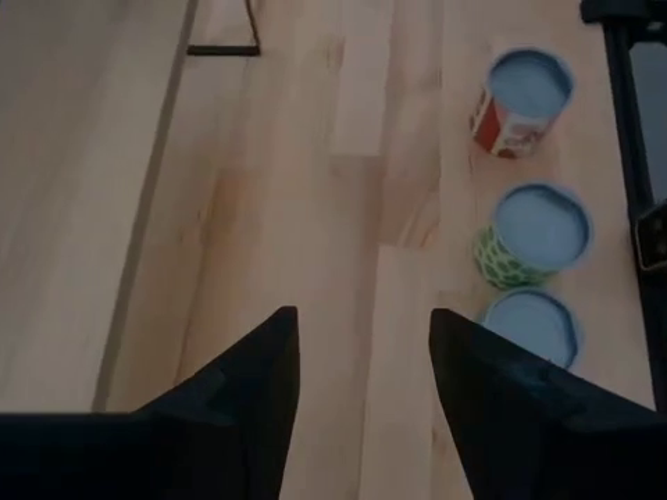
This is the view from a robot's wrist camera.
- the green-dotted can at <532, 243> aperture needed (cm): 7.8
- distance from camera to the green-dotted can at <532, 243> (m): 0.295
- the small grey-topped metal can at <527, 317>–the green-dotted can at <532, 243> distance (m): 0.050
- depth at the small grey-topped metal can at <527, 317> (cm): 30.0
